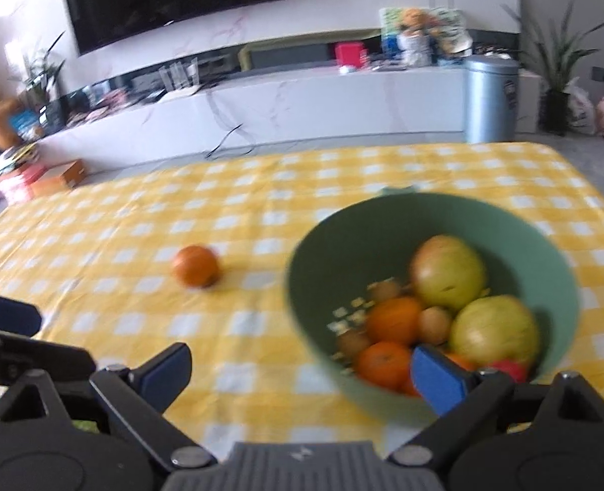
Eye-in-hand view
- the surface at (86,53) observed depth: 168.7 cm
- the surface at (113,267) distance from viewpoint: 42.8 cm
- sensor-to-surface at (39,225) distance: 57.5 cm
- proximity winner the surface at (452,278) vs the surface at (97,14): the surface at (452,278)
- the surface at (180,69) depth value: 181.0 cm
